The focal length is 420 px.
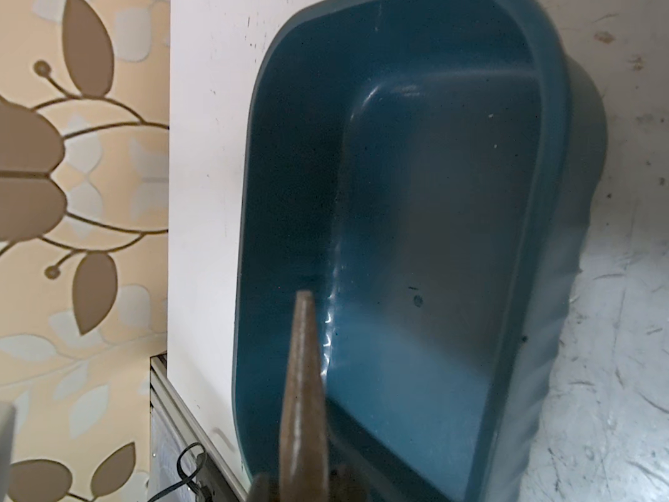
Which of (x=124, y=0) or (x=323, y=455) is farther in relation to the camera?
(x=124, y=0)

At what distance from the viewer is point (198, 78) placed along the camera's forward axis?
1.395 feet

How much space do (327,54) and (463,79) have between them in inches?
2.59

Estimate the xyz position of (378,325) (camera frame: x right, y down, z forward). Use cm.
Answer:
(2.4, 3.9, 23.9)

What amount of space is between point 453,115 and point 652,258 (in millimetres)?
92

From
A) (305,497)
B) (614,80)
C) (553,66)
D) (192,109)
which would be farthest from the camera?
(192,109)

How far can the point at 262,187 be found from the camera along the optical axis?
0.789ft

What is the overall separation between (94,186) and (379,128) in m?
0.455

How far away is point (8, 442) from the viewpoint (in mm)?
63

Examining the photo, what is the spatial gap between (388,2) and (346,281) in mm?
144

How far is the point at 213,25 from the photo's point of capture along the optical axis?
387mm

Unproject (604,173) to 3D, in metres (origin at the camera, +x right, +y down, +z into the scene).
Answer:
(0.095, -0.026, 0.160)

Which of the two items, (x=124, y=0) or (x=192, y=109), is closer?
(x=192, y=109)

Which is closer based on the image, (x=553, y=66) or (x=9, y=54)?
(x=553, y=66)

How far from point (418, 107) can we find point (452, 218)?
54 mm

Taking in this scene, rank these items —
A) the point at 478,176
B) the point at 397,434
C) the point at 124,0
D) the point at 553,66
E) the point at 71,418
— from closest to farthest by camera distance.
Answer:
the point at 553,66 < the point at 478,176 < the point at 397,434 < the point at 124,0 < the point at 71,418

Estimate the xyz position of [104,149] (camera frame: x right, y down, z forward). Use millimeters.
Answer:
(-303, -125, 531)

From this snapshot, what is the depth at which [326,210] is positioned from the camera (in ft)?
0.872

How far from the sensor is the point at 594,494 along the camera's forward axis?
16.8 centimetres

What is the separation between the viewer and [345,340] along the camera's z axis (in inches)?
10.31

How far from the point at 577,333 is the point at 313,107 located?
0.160 m

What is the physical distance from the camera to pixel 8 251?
19.04 inches

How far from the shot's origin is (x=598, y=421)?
0.543 feet
